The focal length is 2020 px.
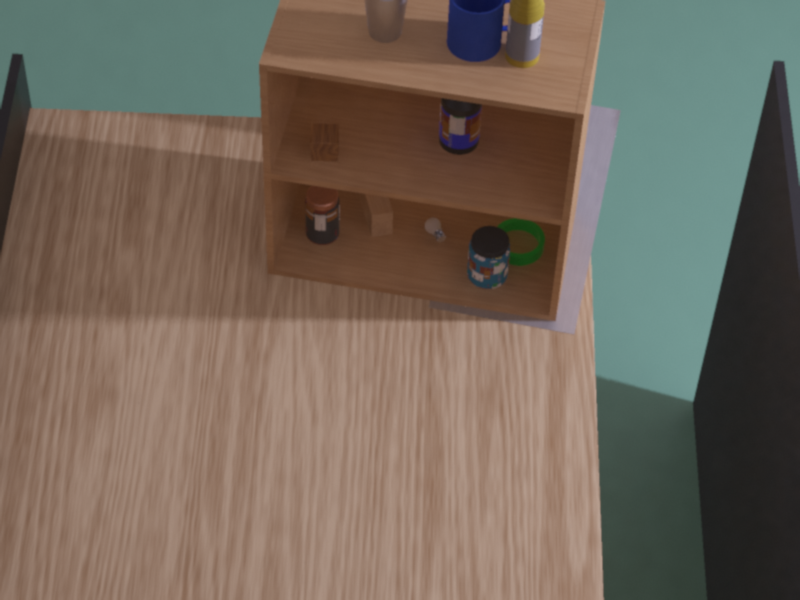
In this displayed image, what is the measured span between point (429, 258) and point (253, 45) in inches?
70.24

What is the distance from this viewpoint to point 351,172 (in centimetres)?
345.1

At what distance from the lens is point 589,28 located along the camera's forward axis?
10.871 feet

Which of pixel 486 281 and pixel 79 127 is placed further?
pixel 79 127

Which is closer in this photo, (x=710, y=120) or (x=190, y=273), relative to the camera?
(x=190, y=273)

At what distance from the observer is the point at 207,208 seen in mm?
3754

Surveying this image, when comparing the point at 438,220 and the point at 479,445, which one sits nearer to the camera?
the point at 479,445

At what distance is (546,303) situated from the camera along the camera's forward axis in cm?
361.5

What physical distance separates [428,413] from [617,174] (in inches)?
67.84

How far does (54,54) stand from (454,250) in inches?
76.47

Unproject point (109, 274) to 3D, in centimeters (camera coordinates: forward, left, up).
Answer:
(365.0, 52.4, 4.6)

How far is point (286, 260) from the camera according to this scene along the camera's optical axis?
366.2cm

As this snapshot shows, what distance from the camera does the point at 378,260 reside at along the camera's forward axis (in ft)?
12.033

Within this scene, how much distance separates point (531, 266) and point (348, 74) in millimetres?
617

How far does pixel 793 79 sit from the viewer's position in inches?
207.46

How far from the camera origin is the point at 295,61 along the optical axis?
127.92 inches

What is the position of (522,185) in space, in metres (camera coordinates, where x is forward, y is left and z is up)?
(3.442, -0.209, 0.195)
